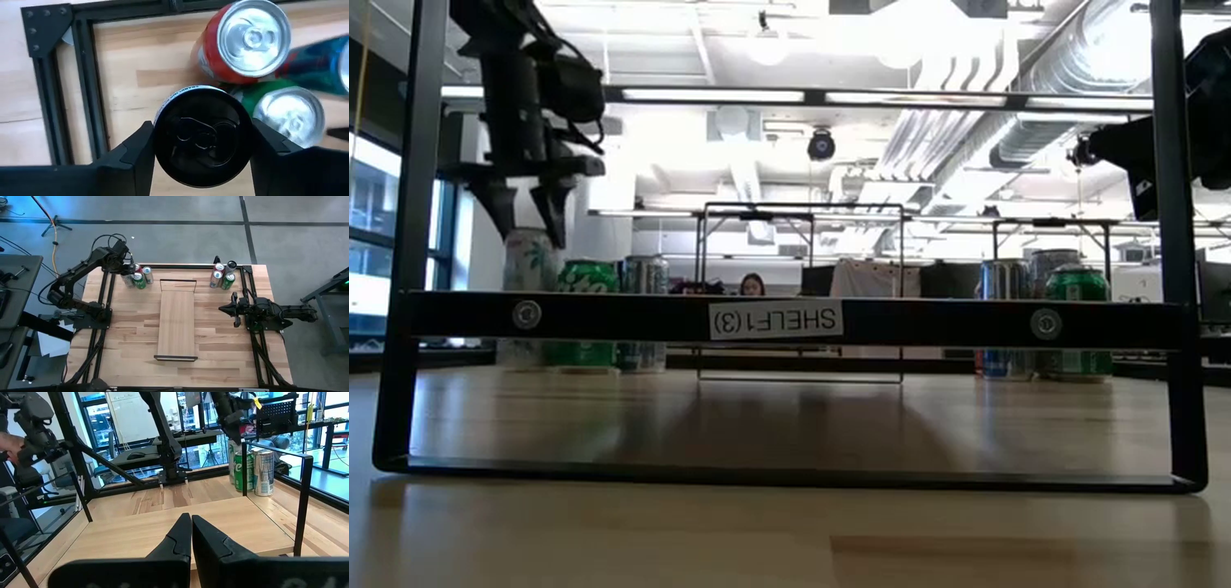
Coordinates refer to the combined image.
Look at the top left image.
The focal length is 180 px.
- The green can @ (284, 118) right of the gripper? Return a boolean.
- true
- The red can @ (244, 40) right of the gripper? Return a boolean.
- true
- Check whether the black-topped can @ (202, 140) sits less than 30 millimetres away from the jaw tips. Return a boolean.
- true
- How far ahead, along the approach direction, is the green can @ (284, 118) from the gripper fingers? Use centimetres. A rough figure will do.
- Roughly 3 centimetres.
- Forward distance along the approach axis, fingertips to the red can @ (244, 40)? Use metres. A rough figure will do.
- Estimated 0.05 metres.
